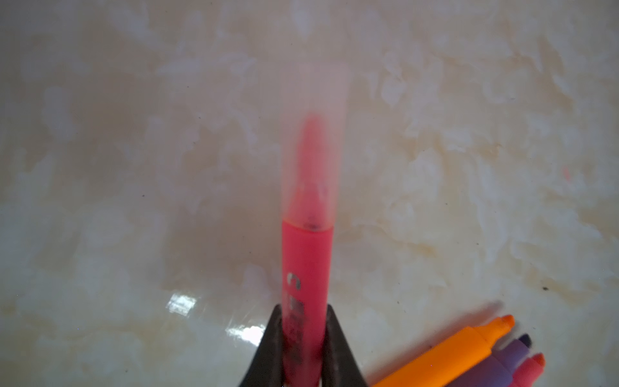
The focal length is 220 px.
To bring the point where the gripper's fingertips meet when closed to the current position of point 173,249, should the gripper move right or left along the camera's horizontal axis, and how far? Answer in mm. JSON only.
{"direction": "left", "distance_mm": 67}

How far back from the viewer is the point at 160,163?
0.115m

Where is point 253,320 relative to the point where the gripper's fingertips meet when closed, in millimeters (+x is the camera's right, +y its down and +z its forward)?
(-26, 16, 27)

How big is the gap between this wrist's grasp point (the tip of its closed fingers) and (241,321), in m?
0.045

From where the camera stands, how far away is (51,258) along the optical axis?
4.30 inches

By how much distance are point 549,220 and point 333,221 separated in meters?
0.148

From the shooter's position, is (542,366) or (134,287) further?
(542,366)

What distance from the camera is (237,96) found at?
119 mm

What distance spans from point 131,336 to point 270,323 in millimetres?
95

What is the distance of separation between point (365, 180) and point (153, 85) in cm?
12.5

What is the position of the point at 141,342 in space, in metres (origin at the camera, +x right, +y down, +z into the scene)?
(-0.084, 0.074, 0.115)

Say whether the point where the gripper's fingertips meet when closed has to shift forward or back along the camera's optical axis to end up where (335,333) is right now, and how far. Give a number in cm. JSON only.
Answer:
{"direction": "back", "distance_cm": 2.6}

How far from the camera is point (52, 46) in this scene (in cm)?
10.8

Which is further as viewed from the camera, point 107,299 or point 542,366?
point 542,366

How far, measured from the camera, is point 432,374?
0.399 ft

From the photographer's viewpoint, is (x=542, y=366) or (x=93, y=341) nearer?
(x=93, y=341)

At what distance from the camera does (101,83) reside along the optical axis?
111 mm

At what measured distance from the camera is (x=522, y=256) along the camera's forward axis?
14.2 cm

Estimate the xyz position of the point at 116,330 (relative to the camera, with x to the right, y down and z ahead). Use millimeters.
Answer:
(-96, 67, 113)

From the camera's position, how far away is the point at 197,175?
0.384 ft

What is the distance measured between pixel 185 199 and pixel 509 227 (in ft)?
0.652

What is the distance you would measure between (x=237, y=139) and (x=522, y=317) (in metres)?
0.209

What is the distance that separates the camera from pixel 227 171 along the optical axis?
0.119m

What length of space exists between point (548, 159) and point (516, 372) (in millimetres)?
128

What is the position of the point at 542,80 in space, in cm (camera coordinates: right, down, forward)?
(15.8, -6.9, 14.2)
